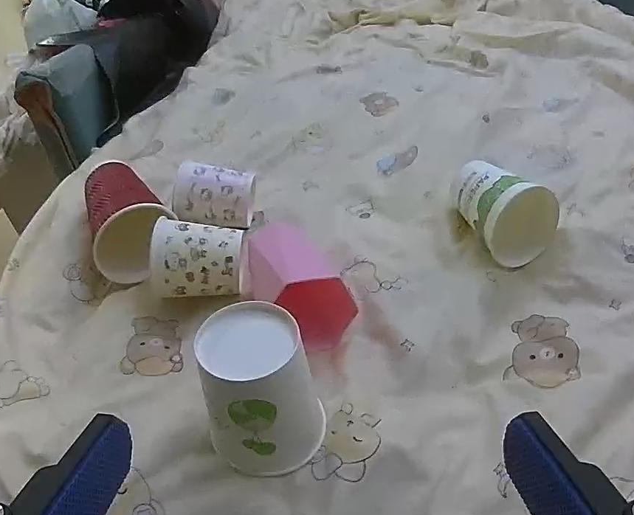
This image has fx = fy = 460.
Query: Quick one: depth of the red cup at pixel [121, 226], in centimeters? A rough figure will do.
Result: Around 37 cm.
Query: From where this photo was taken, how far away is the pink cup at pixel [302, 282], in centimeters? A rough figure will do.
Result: Around 29 cm.
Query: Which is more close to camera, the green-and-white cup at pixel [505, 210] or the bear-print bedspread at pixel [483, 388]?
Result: Pretty sure it's the bear-print bedspread.
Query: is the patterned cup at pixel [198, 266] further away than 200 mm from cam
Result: Yes.
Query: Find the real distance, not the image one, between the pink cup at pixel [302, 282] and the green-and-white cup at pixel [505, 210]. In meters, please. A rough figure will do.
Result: My estimate is 0.16 m.
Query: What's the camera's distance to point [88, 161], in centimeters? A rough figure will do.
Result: It's 57 cm away.
